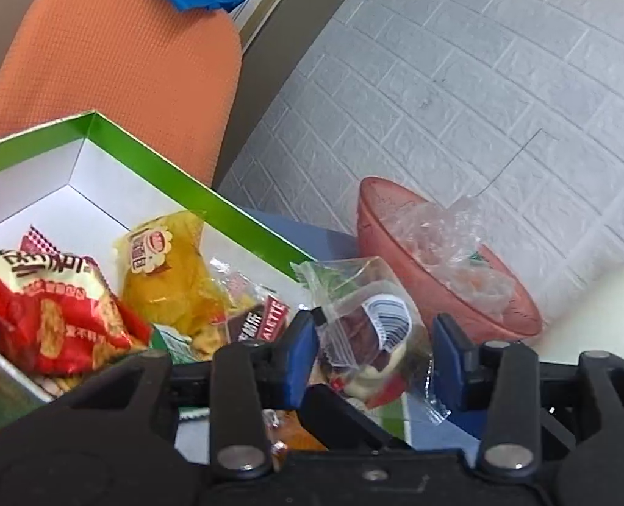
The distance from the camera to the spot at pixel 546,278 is 0.524 meters.
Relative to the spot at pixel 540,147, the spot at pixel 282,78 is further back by 0.457 meters.
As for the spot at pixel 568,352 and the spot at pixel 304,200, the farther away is the spot at pixel 304,200.
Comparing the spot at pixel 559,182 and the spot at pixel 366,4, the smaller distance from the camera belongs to the spot at pixel 559,182.
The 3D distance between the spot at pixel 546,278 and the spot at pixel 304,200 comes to 0.500 meters.
